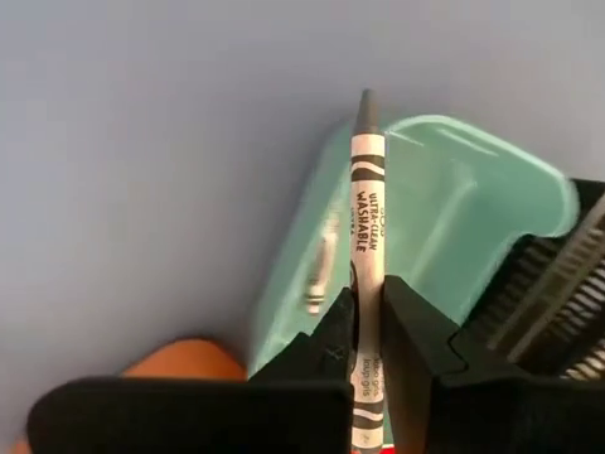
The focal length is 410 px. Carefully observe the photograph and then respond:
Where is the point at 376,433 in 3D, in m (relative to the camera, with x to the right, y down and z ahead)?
(0.018, 0.049, 0.096)

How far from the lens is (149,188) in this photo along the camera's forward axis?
0.607ft

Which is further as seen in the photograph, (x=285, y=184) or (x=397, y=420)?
(x=285, y=184)

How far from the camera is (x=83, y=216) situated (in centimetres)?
18.4

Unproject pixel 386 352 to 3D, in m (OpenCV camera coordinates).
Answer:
(0.017, 0.025, 0.080)

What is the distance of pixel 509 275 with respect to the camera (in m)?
0.201

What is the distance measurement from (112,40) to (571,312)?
28.8 cm

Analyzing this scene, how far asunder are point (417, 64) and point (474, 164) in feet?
0.181

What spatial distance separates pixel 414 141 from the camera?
19.8cm

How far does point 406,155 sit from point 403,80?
3.6cm

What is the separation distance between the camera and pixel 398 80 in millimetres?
189

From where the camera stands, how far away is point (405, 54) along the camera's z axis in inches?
7.27

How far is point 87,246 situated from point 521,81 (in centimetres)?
22.5

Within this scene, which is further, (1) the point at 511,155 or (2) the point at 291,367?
(1) the point at 511,155

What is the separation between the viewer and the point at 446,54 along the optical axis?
189mm

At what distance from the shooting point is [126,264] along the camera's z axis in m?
0.198

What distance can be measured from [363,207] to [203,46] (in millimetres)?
112

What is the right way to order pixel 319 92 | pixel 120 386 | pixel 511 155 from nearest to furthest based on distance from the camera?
pixel 120 386, pixel 511 155, pixel 319 92

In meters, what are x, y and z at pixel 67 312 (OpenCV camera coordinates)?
(-0.115, 0.042, 0.202)

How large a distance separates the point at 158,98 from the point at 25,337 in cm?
13.6

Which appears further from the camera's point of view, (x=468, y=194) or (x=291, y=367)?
(x=468, y=194)

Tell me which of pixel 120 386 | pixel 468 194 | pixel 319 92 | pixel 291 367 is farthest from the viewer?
pixel 468 194

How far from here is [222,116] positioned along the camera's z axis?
17.9 cm
